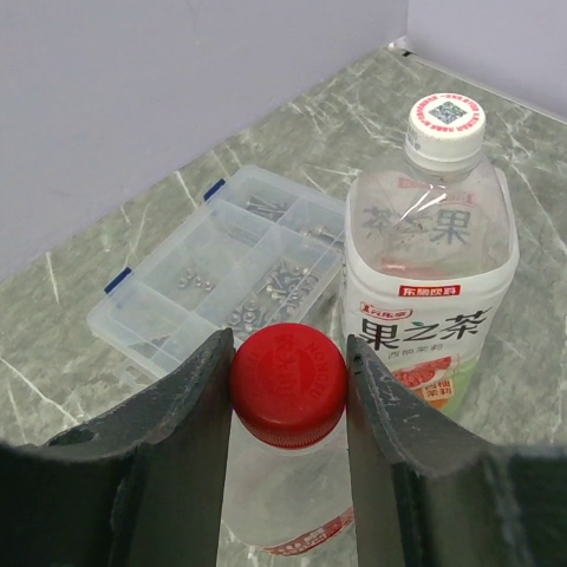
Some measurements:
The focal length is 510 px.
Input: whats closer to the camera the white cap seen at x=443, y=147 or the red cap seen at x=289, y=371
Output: the red cap
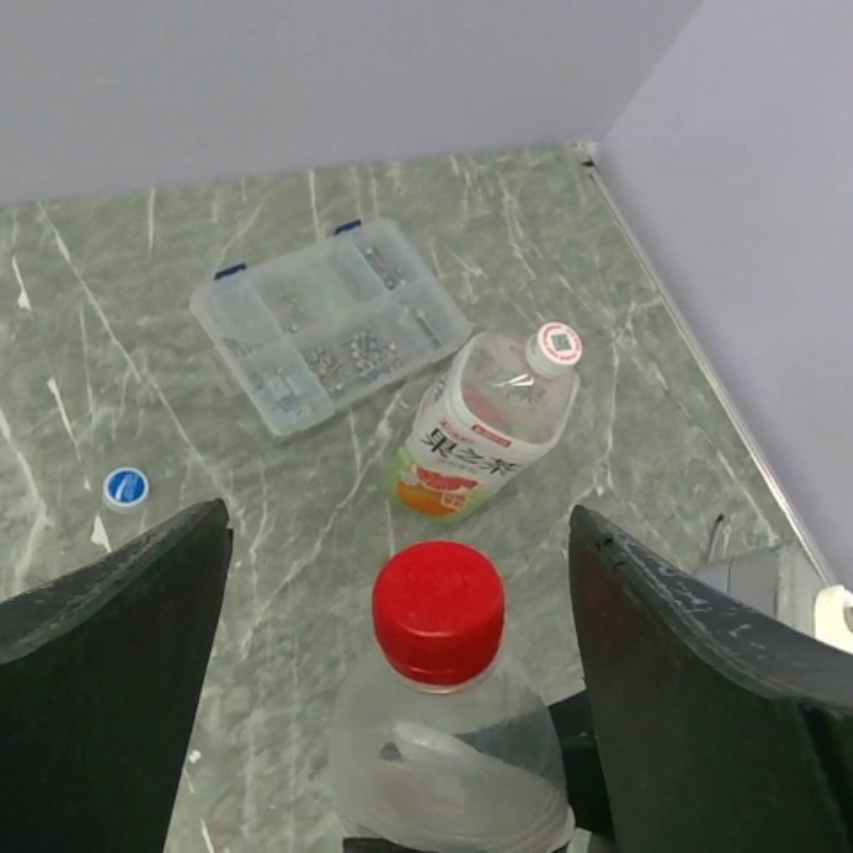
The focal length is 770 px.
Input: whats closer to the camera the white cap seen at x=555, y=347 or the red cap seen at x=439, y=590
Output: the red cap
